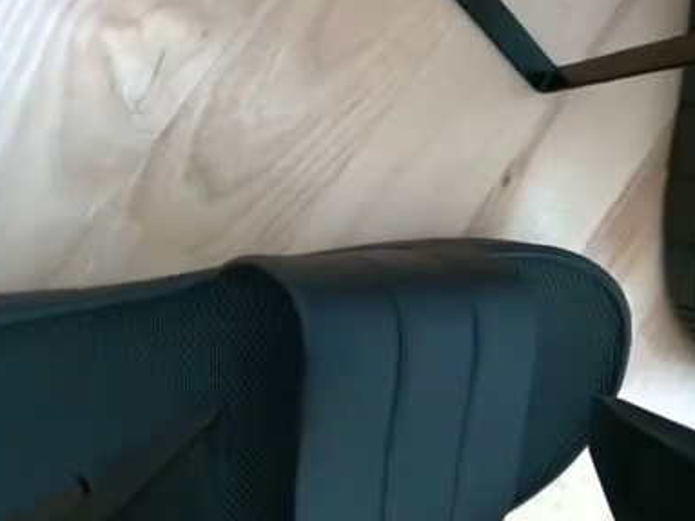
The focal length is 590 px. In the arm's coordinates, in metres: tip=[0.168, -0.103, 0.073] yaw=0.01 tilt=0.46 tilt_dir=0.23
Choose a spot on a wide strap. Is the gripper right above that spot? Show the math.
Wide strap: at (420, 329)
Where the gripper would land: (338, 364)
Error right in the picture ~ 0.024 m
Error up in the picture ~ 0.006 m
Picture right, in the arm's axes = (cos(yaw), sin(yaw)) = (cos(0.01), sin(0.01)) = (1.000, 0.010)
Picture up, in the arm's axes = (-sin(yaw), cos(yaw)) = (-0.010, 1.000)
Move = error right * picture right + error up * picture up = 0.024 * (1.000, 0.010) + 0.006 * (-0.010, 1.000) = (0.024, 0.006) m
Goal = tip + move = (0.168, -0.103) + (0.024, 0.006) = (0.192, -0.097) m
Length of the move = sqrt(0.024**2 + 0.006**2) = 0.025 m
Lined up (within 0.02 m)? 0.025 >= 0.02, so no
